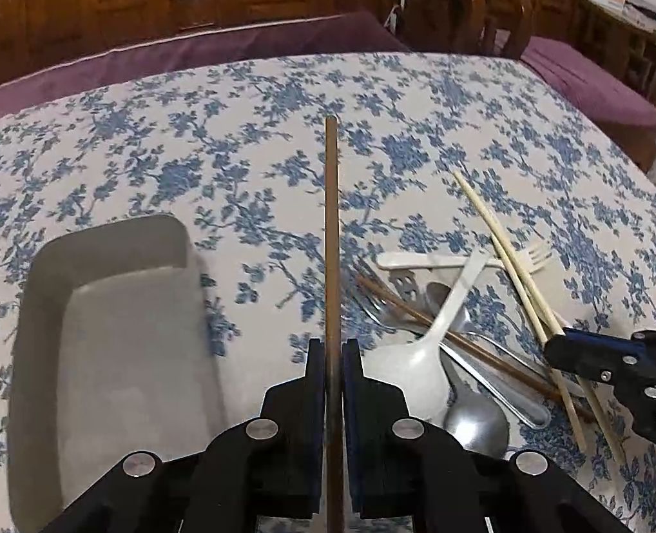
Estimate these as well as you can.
**Question:** Which is the more distant of the surface at [491, 323] and the surface at [523, 92]? Tell me briefly.
**Answer:** The surface at [523, 92] is further away.

**Question:** Which is the more distant of the surface at [32, 226] and the surface at [227, 471]? Tell me briefly.
**Answer:** The surface at [32, 226] is further away.

**Question:** Which is the more distant of the surface at [274, 486] and the surface at [450, 302]? Tell me briefly.
**Answer:** The surface at [450, 302] is further away.

**Question:** Find the depth of the surface at [572, 270]. I need it in inches. Tell me briefly.
**Answer:** It's about 11.9 inches away.

